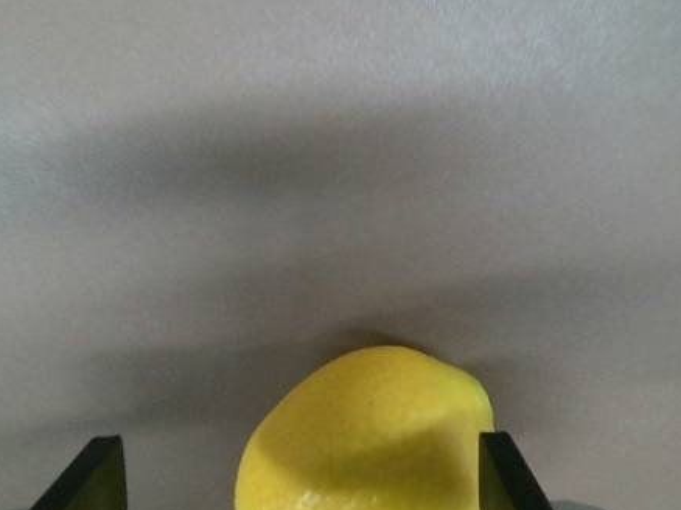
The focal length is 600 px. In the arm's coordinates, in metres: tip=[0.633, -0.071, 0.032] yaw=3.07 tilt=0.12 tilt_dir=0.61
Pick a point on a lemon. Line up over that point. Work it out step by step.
Lemon: at (363, 493)
Going straight down, the gripper lands at: (303, 442)
Offset right in the image ≈ 0.017 m
Offset up in the image ≈ 0.000 m
Image right, in the arm's axes = (cos(yaw), sin(yaw)) = (cos(3.07), sin(3.07)) = (-0.997, 0.072)
Image up, in the arm's axes = (-sin(yaw), cos(yaw)) = (-0.072, -0.997)
Move = offset right × image right + offset up × image up = 0.017 × (-0.997, 0.072) + 0.000 × (-0.072, -0.997) = (-0.017, 0.001) m
Target = tip + move = (0.633, -0.071) + (-0.017, 0.001) = (0.616, -0.070) m
Length of the move = √((-0.017)² + 0.001²) = 0.017 m
Lined up already (within 0.02 m)? 0.017 < 0.02, so yes
